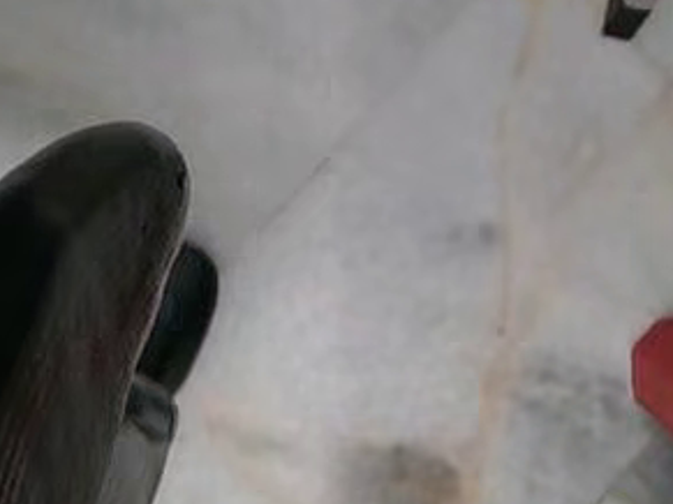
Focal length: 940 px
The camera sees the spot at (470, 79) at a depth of 0.65 m.
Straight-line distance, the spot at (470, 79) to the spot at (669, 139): 0.15 m.
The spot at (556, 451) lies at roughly 0.70 m from the camera.
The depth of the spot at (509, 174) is 0.66 m.
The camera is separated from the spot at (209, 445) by 0.69 m.
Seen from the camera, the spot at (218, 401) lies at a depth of 0.68 m.
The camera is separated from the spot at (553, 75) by 0.65 m.
